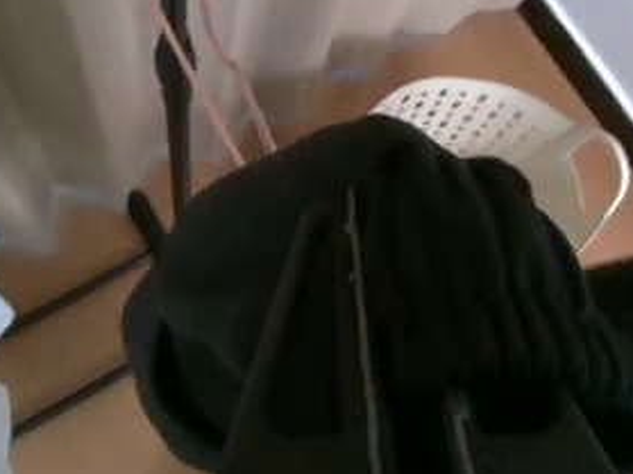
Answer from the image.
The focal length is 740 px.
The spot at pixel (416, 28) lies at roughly 5 ft from the camera.
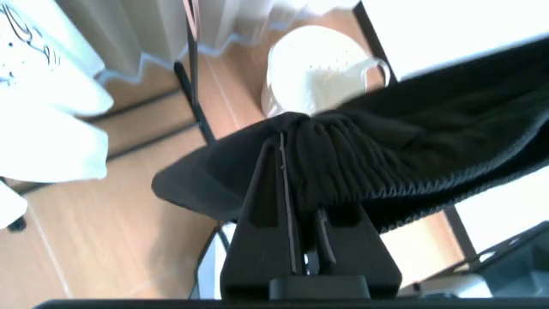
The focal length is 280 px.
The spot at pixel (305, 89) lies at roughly 4 ft from the camera.
